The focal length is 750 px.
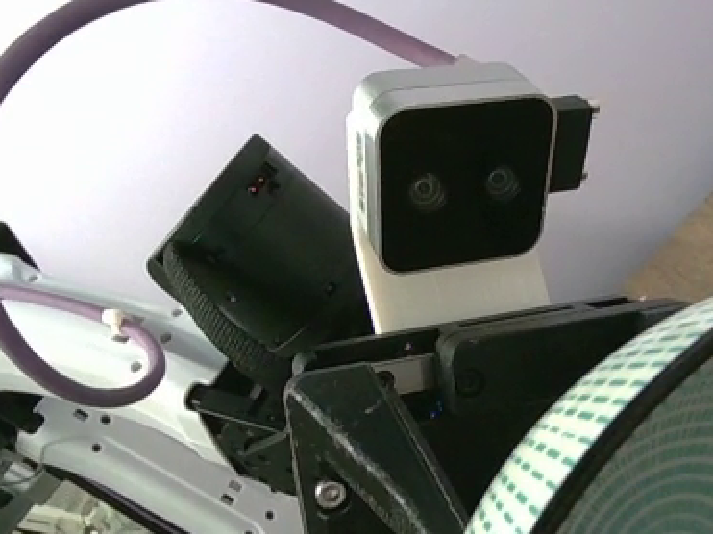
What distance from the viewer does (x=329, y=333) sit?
26.1 centimetres

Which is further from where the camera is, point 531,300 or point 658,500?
point 531,300

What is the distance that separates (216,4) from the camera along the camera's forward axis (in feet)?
2.372

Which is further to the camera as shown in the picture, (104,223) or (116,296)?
(104,223)

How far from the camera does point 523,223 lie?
18.4 cm

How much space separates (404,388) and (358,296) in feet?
0.240

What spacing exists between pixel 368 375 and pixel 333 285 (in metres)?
0.096

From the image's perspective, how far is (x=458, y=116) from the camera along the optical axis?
16.5 centimetres

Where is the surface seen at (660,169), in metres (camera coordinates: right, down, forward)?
(0.314, -0.101, 0.755)

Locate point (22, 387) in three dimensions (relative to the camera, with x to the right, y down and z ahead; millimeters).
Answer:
(-186, 68, 437)

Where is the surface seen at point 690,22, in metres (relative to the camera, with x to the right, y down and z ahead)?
(0.325, -0.239, 0.717)

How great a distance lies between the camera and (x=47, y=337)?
38.5cm

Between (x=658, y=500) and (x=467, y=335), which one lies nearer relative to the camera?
(x=658, y=500)

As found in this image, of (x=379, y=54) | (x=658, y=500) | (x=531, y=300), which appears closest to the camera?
(x=658, y=500)

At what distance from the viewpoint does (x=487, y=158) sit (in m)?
0.172

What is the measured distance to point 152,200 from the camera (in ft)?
2.551

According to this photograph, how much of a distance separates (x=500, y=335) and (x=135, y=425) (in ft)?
1.148

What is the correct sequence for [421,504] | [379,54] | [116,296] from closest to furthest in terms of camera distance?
[421,504] → [116,296] → [379,54]

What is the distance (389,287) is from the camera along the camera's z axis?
0.627 ft

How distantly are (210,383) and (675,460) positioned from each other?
0.841 feet

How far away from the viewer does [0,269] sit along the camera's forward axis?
0.416 meters

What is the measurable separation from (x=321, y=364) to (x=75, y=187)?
65.2cm

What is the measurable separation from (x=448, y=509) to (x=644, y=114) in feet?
2.288
